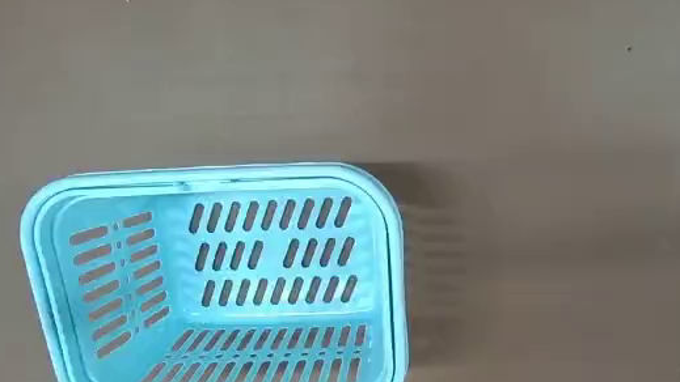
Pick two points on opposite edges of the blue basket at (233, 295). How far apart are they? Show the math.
Actual span: about 32.1 cm
Opposite edges: (38, 305), (402, 289)
Apparent span = sqrt((402 - 38)^2 + (305 - 289)^2) = 364 px
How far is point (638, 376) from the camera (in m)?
0.643
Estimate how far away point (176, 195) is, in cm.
59.0
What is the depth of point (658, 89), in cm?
54.7
